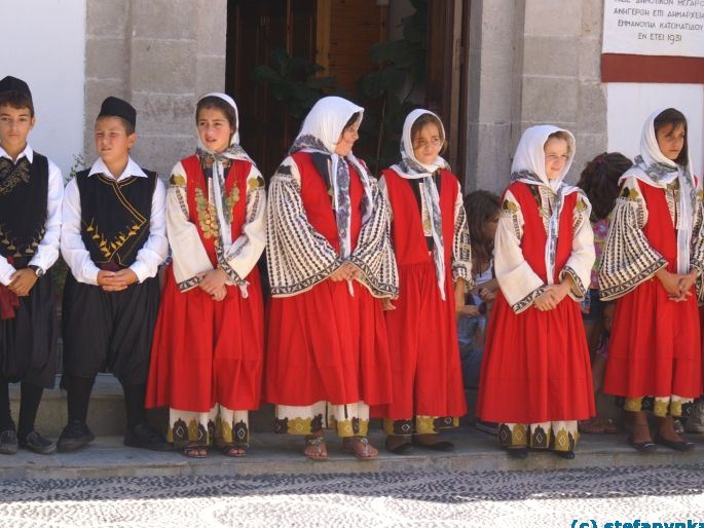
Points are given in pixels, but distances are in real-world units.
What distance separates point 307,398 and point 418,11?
6.24 metres

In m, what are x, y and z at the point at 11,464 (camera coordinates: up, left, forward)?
(-0.89, 1.51, 9.87)

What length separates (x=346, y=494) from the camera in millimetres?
9811

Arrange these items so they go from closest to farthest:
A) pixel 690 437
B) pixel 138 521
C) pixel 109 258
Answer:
1. pixel 138 521
2. pixel 109 258
3. pixel 690 437

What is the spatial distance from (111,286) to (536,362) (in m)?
2.20

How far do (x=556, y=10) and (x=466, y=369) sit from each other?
2901mm

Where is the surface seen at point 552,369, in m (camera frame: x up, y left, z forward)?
(-0.52, -0.99, 11.09)

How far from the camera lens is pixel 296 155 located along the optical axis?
1081 cm

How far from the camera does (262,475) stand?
10407 mm

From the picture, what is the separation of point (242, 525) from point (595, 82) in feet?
21.1

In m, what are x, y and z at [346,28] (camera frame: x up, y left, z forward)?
(2.02, 0.04, 19.09)

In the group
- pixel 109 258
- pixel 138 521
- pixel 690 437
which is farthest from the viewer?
pixel 690 437

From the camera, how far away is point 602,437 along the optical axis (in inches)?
478

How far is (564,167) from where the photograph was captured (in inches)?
451

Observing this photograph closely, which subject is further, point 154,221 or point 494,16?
point 494,16

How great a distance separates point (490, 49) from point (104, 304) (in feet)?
15.4

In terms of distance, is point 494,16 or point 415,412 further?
point 494,16

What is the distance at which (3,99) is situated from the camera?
10.3 m

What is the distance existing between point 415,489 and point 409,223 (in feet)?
4.97

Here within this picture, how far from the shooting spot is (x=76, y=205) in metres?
10.5

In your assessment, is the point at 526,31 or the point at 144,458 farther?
the point at 526,31

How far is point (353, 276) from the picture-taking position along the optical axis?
1060 cm

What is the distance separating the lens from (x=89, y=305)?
10.4 meters
